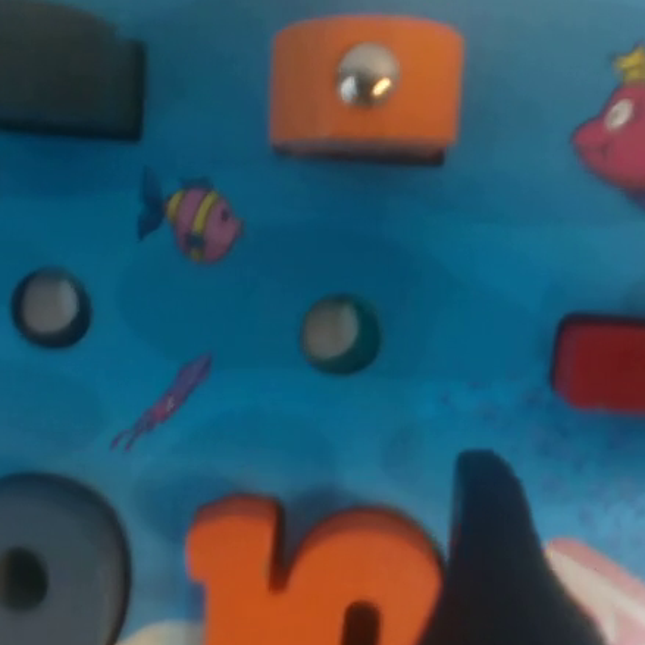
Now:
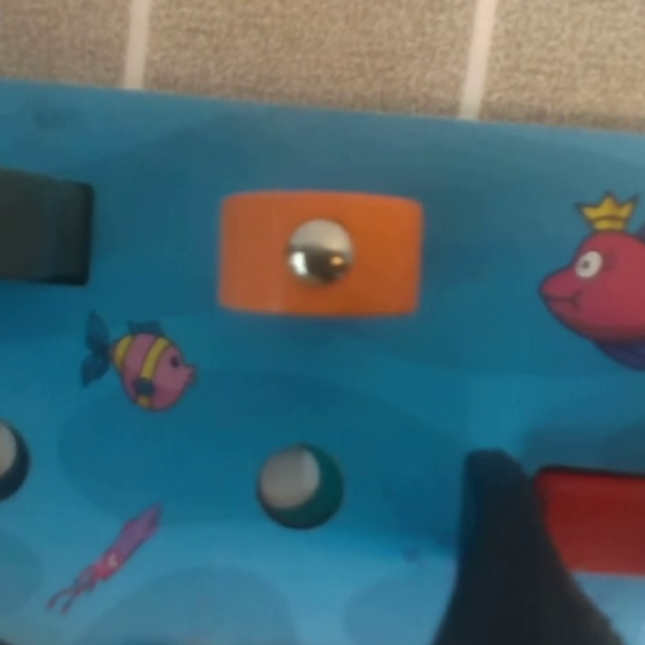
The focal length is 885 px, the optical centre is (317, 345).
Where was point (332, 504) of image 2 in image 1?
[370, 352]
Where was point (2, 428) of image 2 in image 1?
[65, 280]
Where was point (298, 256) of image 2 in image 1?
[347, 80]
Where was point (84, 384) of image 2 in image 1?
[140, 237]
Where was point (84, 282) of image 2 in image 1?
[138, 139]
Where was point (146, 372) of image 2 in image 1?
[197, 225]
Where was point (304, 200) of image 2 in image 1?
[353, 25]
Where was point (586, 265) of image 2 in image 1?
[617, 115]
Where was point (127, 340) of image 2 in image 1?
[179, 194]
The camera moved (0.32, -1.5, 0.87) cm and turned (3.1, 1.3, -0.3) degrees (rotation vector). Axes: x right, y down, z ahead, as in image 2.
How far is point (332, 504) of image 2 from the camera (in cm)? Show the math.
Same point in image 1: (370, 352)
Lens distortion: small
Corrected for the turn = (370, 352) rotated by (-3.1, -1.3, 0.3) degrees = (350, 400)
Parallax in y = 400 - 504 = -104 px
Pixels from centre = 400 - 345 = 55 px
Depth = (focal length * move down - pixels from centre * move ahead) / parallax = (885 * (-1.5) - 55 * 0.87) / (-104) = (-1327.5 - 47.85) / (-104) = -1375.35 / (-104) = 13.2 cm
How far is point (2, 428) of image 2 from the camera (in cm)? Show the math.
Same point in image 1: (65, 280)
Lens distortion: small
Corrected for the turn = (65, 280) rotated by (-3.1, -1.3, 0.3) degrees = (44, 326)
Parallax in y = 326 - 428 = -102 px
Pixels from centre = 326 - 345 = -19 px
Depth = (focal length * move down - pixels from centre * move ahead) / parallax = (885 * (-1.5) - (-19) * 0.87) / (-102) = (-1327.5 - (-16.53)) / (-102) = -1310.97 / (-102) = 12.9 cm
